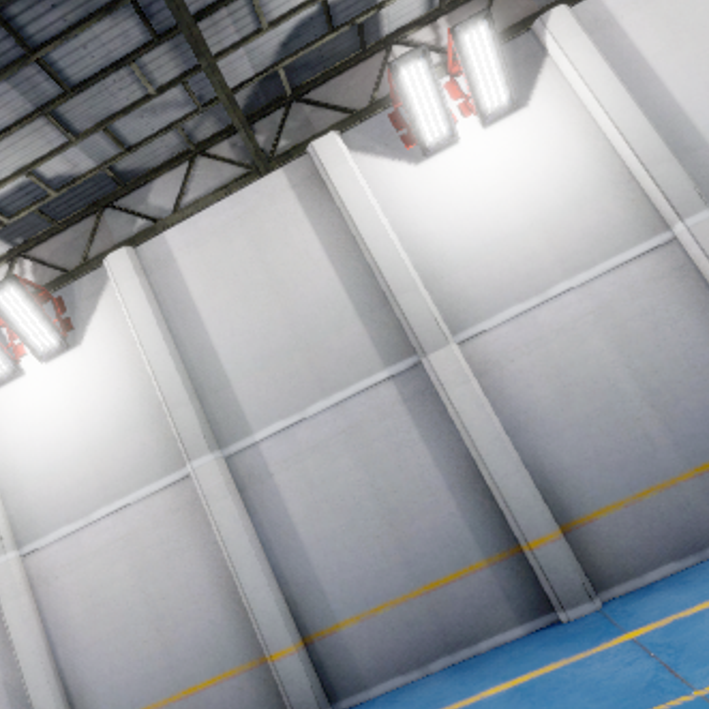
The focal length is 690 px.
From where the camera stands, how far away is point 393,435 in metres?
10.6

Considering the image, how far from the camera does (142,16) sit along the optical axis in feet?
27.5

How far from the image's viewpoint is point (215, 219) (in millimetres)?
11464

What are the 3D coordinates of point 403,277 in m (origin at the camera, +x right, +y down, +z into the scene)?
(0.68, -1.19, 10.77)

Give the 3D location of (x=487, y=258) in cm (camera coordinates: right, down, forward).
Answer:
(194, -149, 1093)

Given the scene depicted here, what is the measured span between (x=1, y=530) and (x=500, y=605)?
790 centimetres

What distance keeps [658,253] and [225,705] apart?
9.19m

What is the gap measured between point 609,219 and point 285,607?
748 centimetres

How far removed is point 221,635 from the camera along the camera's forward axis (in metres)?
10.4

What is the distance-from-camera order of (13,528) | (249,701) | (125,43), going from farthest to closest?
(13,528) → (249,701) → (125,43)

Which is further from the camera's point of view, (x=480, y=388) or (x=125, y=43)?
(x=480, y=388)

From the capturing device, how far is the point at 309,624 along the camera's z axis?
406 inches

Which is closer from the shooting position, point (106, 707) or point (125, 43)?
point (125, 43)

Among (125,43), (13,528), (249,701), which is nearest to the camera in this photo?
(125,43)

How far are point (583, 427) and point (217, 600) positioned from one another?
599 centimetres

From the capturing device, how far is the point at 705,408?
1034 centimetres

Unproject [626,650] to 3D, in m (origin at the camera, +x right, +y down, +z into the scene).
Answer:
(2.81, 3.14, 8.00)

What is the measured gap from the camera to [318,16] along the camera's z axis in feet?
33.7

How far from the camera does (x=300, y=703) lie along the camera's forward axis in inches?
391

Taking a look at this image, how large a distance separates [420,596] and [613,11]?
9.41 metres

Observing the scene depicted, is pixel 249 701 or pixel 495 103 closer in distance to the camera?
pixel 249 701

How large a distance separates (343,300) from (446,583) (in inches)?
175

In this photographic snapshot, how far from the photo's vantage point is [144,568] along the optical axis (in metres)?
10.7
